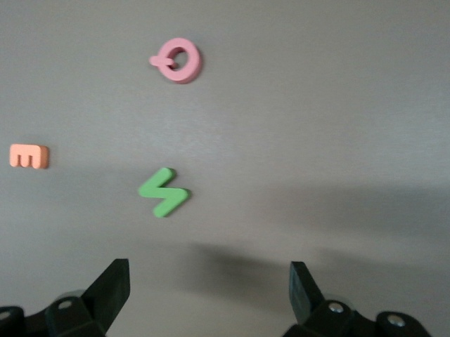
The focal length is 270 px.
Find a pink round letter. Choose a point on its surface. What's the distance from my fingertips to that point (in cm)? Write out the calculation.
Where the fingertips would meet: at (210, 274), depth ~ 16.4 cm
Pink round letter: at (163, 61), depth ~ 21.1 cm
Ahead = object depth - fingertip depth = 21.1 - 16.4 = 4.7 cm
Right of the fingertips ~ -3.9 cm
Down from the fingertips ~ -14.8 cm
Distance = sqrt(ahead**2 + right**2 + down**2) = sqrt(4.7**2 + (-3.9)**2 + (-14.8)**2) = 16.0 cm
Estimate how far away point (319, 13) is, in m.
0.194
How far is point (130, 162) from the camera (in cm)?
22.5
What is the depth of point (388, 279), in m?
0.188
